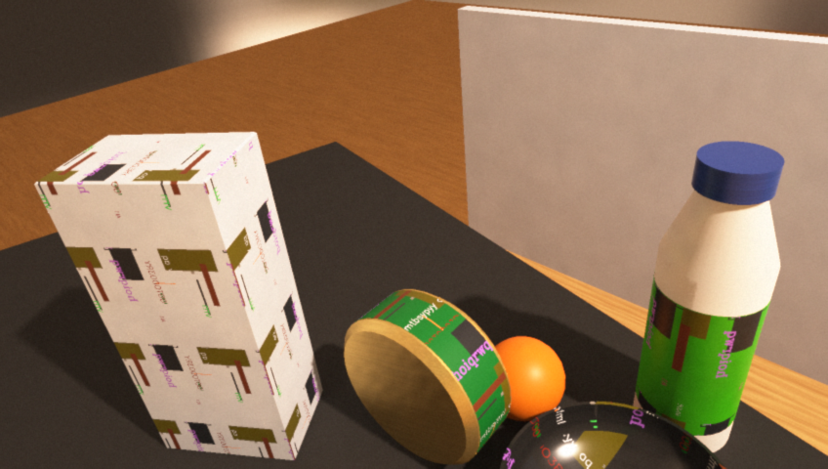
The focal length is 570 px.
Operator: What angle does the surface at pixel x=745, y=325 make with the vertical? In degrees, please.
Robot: 0°
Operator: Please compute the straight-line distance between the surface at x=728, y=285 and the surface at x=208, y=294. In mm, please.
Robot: 214 millimeters
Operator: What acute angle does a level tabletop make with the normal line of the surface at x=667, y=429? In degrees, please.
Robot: 7°
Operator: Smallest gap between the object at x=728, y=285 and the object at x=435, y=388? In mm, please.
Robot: 68 millimeters
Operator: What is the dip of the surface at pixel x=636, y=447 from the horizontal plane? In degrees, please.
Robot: 38°
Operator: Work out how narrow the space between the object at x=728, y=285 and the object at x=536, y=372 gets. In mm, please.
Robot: 36 millimeters
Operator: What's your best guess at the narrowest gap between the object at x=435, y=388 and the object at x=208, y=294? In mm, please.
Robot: 25 millimeters
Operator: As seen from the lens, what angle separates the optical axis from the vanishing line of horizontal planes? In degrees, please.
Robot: 32°
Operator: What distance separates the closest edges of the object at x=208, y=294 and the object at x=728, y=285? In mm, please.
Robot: 175 millimeters
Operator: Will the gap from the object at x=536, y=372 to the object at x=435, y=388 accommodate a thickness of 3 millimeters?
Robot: Yes
